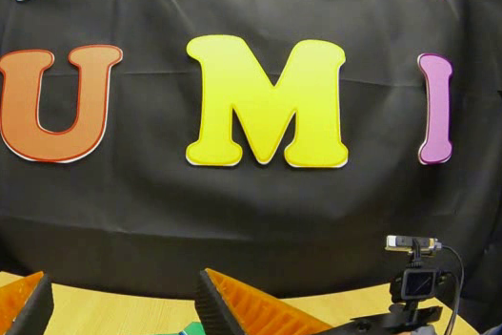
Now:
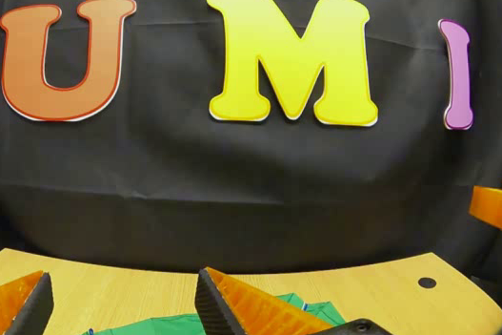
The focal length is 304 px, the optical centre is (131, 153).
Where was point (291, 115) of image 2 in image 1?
[262, 159]
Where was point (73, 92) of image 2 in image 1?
[64, 136]
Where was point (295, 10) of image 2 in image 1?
[271, 57]
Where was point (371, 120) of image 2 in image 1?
[341, 162]
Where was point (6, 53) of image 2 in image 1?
[3, 96]
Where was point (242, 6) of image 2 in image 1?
[219, 56]
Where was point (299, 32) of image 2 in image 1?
[273, 80]
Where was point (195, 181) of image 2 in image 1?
[172, 219]
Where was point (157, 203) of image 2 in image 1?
[137, 237]
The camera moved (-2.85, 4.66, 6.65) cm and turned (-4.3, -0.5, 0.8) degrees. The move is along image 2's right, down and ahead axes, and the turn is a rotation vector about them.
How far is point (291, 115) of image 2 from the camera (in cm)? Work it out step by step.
Same point in image 1: (262, 159)
Lens distortion: too large to triangulate
Estimated depth: about 51.1 cm
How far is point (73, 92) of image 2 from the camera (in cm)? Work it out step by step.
Same point in image 1: (64, 136)
Lens distortion: too large to triangulate
Estimated depth: about 59.5 cm
